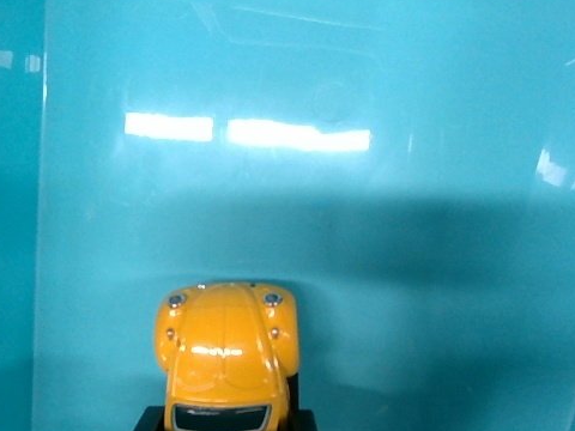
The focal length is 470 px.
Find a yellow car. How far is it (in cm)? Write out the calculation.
Pixel: (225, 335)
Opposite edges: (164, 420), (285, 420)
Apparent size = 285 - 164 = 121 px
Real size ≈ 3.7 cm
Distance from the camera = focal length * real size / apparent size = 470 * 3.7 / 121 = 14.4 cm
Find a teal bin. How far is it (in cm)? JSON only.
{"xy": [410, 156], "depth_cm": 16.8}
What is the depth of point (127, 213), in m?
0.19
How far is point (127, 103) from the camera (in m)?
0.18
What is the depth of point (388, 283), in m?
0.18
